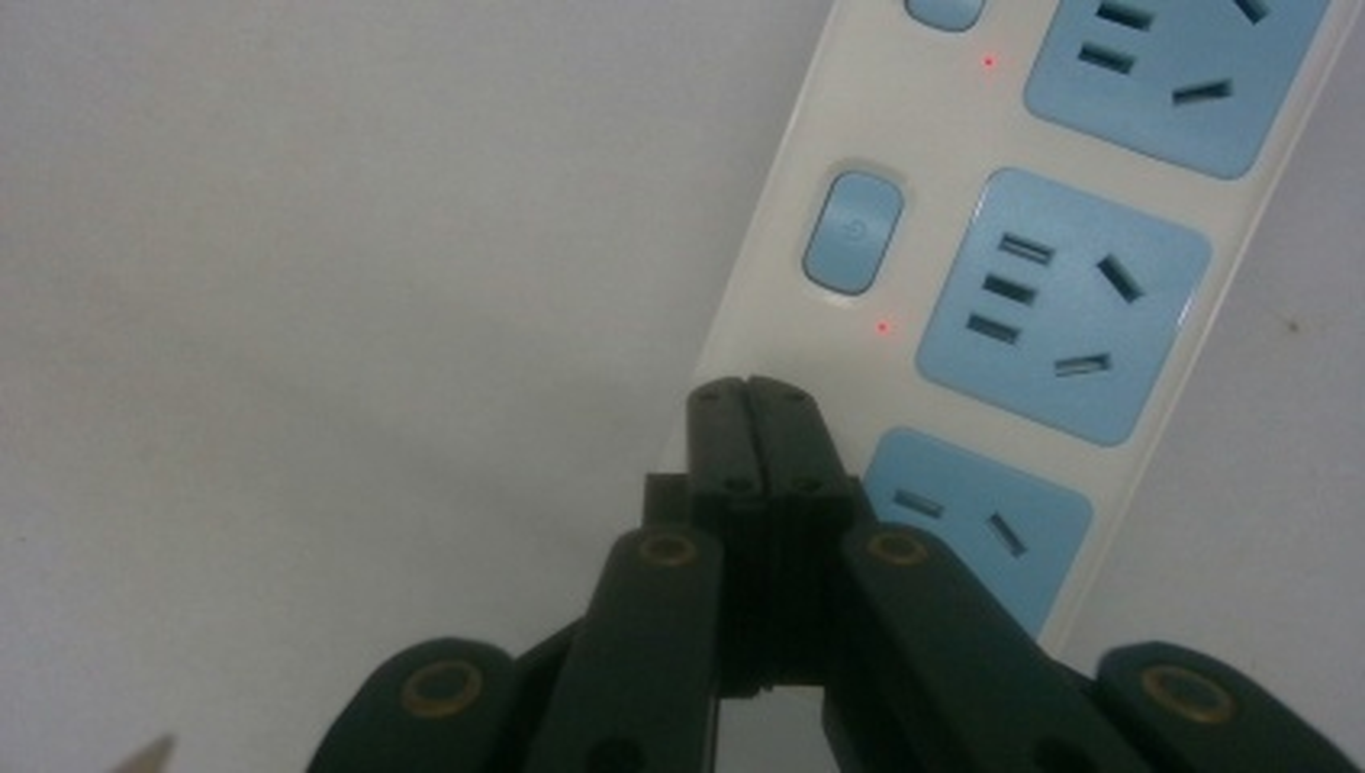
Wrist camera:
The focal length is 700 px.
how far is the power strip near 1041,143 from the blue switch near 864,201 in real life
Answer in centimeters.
2.7
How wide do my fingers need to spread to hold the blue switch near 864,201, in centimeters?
1.1
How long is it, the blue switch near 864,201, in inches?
0.7
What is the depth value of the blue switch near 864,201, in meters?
0.108
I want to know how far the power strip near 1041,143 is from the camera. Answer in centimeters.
10.4
